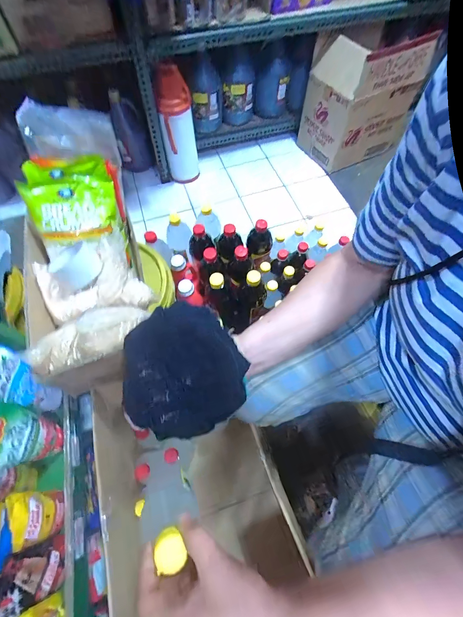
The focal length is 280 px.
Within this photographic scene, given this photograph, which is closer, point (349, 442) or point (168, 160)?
point (349, 442)

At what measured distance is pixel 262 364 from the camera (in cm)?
37.5

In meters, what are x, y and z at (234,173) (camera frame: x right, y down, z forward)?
(0.012, -0.615, 1.275)

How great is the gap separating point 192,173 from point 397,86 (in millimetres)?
853

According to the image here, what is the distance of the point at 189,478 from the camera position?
2.308 ft

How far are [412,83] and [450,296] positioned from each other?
1178mm

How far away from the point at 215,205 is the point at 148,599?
1106mm

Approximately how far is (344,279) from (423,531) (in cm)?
31.2

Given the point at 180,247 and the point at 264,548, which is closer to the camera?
the point at 264,548

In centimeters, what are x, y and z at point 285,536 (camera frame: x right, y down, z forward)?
(12.4, 52.2, 63.9)

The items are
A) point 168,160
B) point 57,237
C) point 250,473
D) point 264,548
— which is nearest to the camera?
point 57,237

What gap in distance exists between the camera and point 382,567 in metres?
0.251

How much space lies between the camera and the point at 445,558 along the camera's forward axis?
24.5cm

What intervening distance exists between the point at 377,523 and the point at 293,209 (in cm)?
115.9

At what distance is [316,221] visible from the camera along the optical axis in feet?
3.671

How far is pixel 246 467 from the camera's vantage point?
73.5 centimetres

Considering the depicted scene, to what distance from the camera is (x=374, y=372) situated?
0.412m

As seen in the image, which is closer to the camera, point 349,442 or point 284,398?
point 284,398

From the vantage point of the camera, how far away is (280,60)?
1080 millimetres

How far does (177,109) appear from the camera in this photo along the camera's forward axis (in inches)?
38.80

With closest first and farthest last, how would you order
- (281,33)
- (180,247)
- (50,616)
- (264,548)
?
(50,616) < (264,548) < (180,247) < (281,33)

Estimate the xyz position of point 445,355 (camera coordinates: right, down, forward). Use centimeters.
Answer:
(20.6, 4.5, 26.9)

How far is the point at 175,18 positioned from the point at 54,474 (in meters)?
1.143
